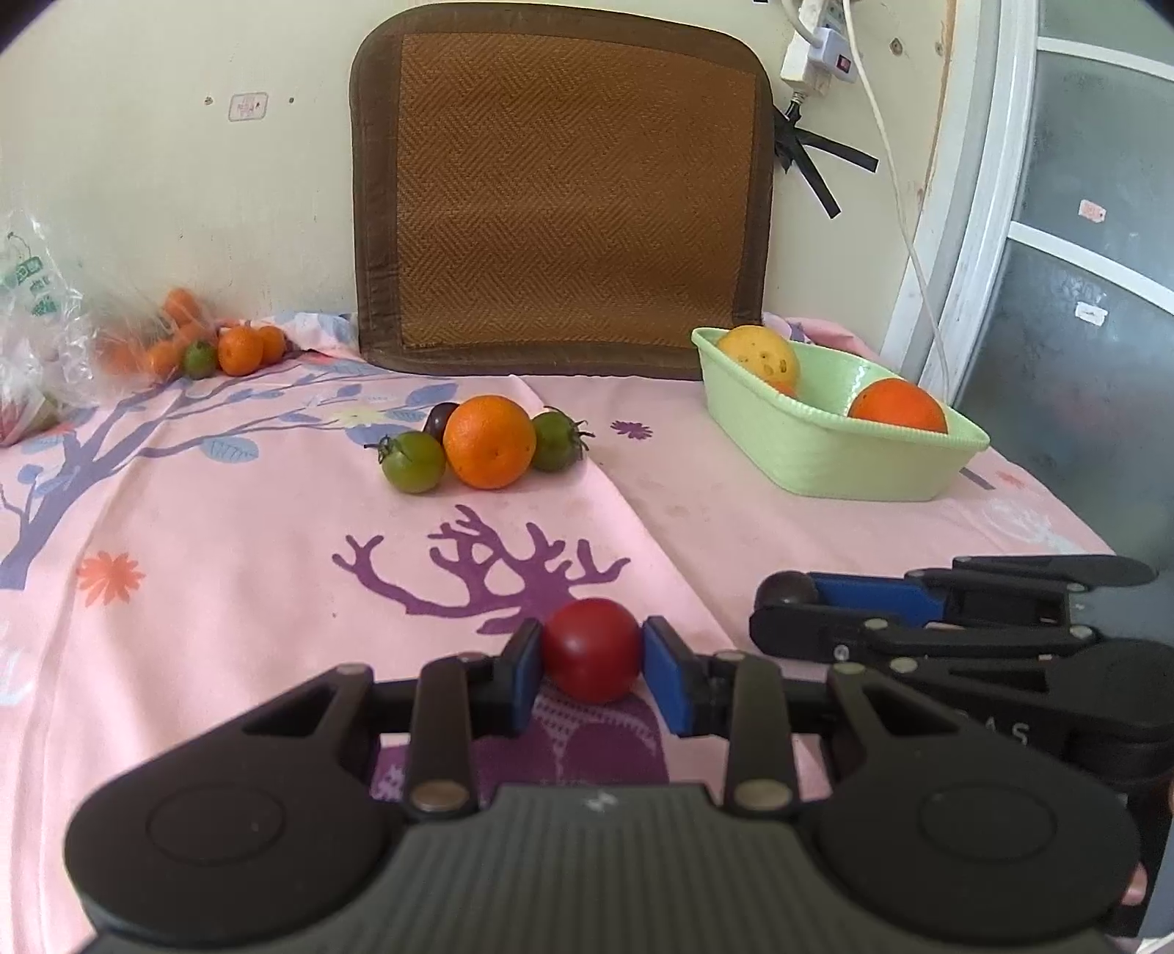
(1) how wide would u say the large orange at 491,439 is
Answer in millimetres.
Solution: 39
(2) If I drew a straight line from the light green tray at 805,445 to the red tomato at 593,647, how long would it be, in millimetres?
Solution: 173
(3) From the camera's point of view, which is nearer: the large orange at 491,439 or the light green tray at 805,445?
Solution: large orange
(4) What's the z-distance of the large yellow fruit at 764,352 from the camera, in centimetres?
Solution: 33.5
